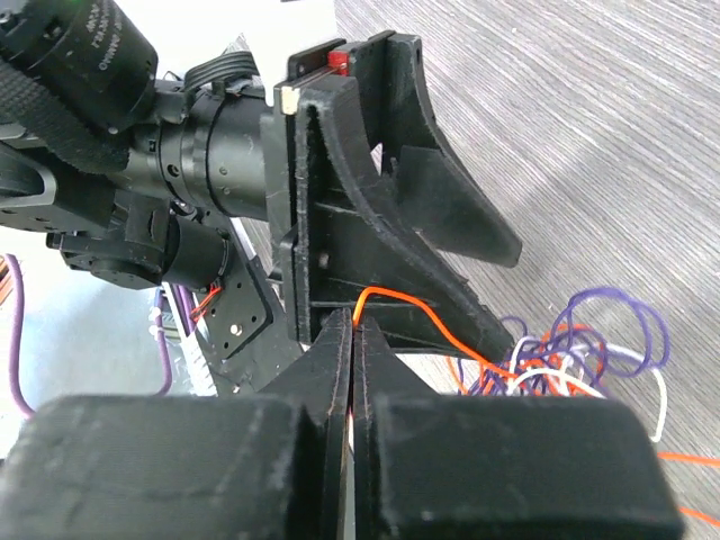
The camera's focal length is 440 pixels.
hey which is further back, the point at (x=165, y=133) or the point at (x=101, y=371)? the point at (x=101, y=371)
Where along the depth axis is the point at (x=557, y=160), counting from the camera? approximately 11 inches
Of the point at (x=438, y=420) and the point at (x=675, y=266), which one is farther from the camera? the point at (x=675, y=266)
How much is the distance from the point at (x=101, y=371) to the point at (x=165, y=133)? approximately 18 inches
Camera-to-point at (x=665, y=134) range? approximately 10 inches
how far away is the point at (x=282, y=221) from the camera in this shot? approximately 6 inches
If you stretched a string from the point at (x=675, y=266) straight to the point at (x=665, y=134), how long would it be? approximately 3 inches
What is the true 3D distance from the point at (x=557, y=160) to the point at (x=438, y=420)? approximately 12 inches
